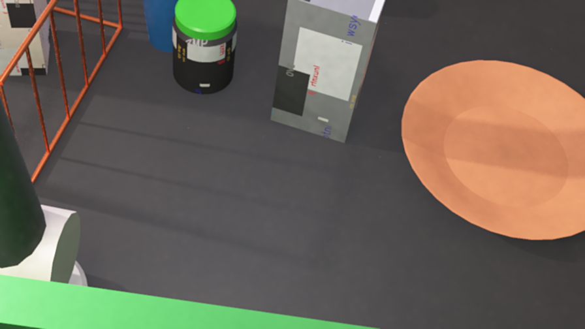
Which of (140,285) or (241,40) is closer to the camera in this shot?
(140,285)

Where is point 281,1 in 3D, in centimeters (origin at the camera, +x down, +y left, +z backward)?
(-20.0, 1.4, -101.0)

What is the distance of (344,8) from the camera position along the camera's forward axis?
752 millimetres

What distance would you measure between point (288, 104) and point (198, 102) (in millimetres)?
104

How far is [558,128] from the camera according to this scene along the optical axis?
92.9 cm

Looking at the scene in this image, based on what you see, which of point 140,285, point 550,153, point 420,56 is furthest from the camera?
point 420,56

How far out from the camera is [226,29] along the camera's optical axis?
0.839 m

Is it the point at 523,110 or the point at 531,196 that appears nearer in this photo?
the point at 531,196

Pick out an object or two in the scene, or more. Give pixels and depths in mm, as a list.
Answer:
- jar (204, 44): 840 mm
- plate (501, 147): 906 mm

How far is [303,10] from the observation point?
761 mm

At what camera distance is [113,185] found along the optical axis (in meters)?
0.824

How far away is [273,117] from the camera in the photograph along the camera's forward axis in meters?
0.891

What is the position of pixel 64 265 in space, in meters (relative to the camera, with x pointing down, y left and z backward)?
(0.080, 0.180, -0.652)

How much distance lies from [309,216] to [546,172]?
0.271 m

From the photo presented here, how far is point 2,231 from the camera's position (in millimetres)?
564

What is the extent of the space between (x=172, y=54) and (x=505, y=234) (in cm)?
41.8

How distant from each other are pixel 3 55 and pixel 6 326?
60.8cm

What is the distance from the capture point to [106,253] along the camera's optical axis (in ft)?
2.552
